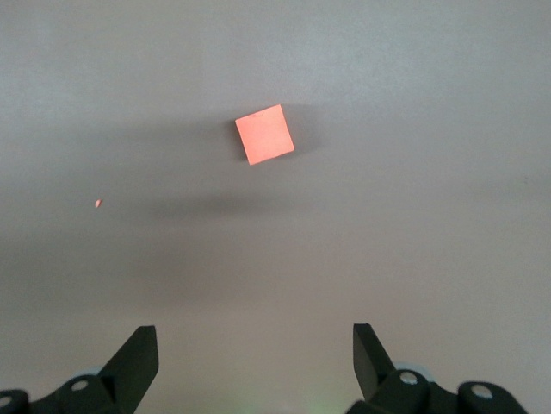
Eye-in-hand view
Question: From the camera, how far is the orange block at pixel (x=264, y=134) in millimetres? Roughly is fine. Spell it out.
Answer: Four hundred forty millimetres

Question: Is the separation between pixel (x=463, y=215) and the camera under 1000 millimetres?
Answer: Yes

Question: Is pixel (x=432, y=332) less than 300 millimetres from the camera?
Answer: No

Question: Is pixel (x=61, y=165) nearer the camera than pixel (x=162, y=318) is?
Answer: Yes

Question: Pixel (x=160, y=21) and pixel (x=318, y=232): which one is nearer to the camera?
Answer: Pixel (x=160, y=21)

